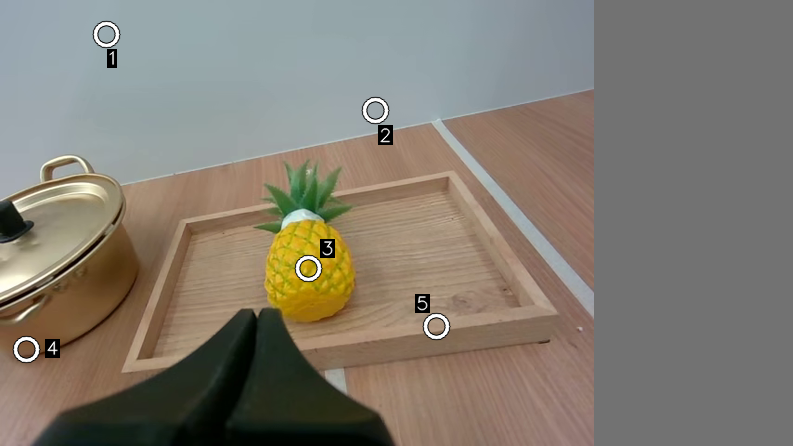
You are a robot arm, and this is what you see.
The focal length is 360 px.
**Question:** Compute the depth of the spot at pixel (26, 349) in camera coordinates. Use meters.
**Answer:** 0.271 m

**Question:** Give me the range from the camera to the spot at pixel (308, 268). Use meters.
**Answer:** 0.210 m

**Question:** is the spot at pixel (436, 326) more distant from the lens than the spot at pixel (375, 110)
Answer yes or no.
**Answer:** no

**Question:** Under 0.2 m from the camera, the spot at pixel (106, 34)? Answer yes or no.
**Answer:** no

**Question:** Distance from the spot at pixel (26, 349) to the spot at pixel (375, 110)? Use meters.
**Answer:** 0.417 m

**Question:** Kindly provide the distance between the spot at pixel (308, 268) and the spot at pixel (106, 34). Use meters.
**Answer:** 0.346 m

